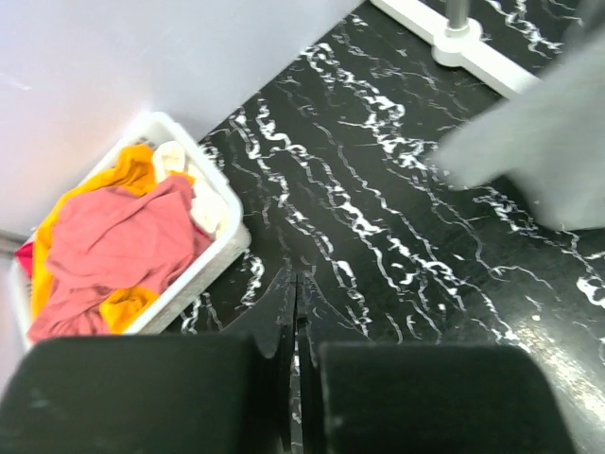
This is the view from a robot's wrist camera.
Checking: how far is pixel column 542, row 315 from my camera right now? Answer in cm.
36.9 cm.
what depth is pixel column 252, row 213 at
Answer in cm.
54.2 cm.
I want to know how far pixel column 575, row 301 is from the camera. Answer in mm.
363 mm.
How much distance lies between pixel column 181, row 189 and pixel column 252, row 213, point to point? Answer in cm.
10.5 cm.
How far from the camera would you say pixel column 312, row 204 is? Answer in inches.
20.1 in.
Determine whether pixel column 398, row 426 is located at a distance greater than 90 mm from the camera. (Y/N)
N.
